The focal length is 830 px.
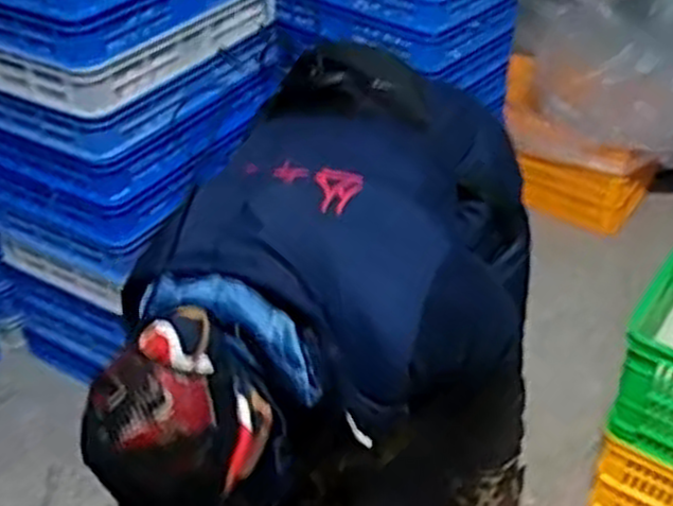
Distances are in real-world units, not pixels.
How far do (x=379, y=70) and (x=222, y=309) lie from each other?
428 mm

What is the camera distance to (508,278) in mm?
1330

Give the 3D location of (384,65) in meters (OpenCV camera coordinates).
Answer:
(0.067, -0.263, 1.142)

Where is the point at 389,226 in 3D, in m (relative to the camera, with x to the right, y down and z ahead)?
(0.068, -0.036, 1.051)

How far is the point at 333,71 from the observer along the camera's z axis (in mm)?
1145

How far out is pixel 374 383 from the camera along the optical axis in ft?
3.217

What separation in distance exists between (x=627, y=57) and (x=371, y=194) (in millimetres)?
1788

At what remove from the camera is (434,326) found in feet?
3.334

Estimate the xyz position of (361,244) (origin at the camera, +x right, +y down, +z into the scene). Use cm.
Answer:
(3.2, -1.3, 102.0)

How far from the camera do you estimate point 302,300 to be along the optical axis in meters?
0.955

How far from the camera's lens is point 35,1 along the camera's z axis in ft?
4.719

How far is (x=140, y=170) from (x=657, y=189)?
1640 millimetres

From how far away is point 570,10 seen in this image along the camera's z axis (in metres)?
2.756

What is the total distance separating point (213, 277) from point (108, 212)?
2.821 ft

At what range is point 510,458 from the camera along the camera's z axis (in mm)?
1567

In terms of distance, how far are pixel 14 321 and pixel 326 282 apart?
4.621 ft

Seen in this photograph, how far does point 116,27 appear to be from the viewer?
1.516 m

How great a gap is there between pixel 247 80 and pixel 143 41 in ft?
1.025
